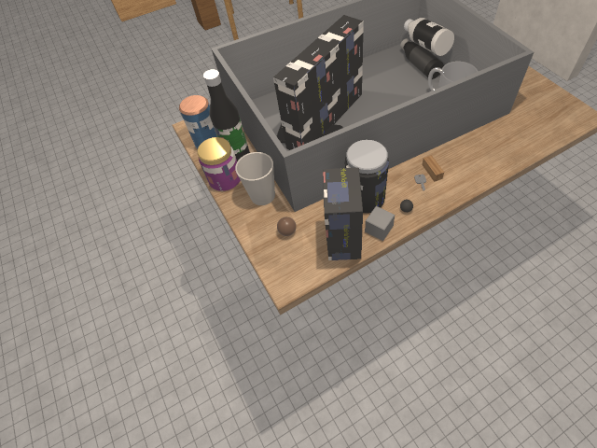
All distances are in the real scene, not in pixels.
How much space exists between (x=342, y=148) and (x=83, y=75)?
84.58 inches

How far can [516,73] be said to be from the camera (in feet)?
2.92

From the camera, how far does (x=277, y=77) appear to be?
2.757 ft

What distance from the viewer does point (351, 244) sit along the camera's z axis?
0.77 m

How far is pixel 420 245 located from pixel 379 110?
0.69 meters

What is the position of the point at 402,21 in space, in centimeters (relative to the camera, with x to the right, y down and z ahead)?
(29.3, -56.7, 114.7)

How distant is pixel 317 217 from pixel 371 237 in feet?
0.41

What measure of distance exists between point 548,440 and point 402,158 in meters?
0.95

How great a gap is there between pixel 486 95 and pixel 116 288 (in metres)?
1.41

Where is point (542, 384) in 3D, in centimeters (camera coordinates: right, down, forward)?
(76.2, 50.0, 124.4)

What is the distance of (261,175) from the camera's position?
922 millimetres

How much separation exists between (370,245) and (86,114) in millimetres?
1937

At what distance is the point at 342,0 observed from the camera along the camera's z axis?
2.62 m

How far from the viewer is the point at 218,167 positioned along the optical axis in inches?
34.95

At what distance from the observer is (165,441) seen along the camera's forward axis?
128.9cm

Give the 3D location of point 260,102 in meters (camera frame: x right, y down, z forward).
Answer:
(-0.098, -0.323, 1.114)

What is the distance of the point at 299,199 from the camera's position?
877mm

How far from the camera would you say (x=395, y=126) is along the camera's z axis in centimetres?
84.1
